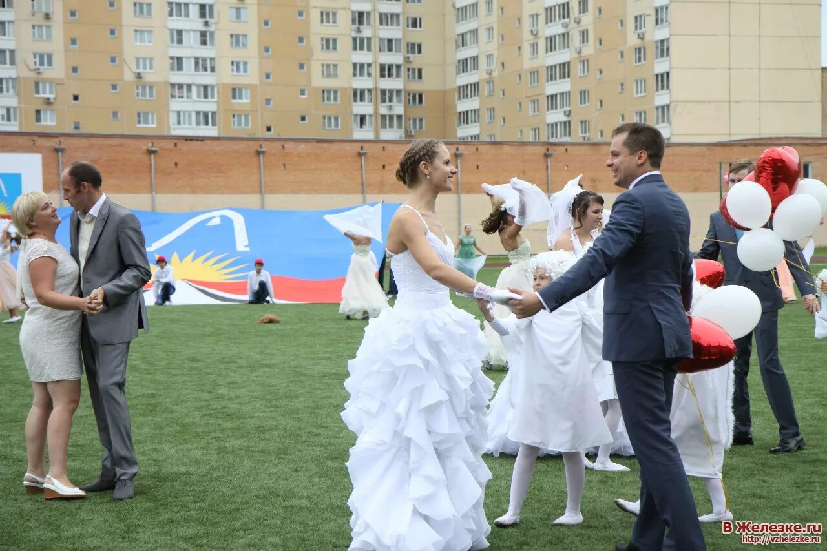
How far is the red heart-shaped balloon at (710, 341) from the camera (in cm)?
469.9
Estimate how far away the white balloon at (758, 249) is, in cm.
587.1
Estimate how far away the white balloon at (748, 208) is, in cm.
571.1
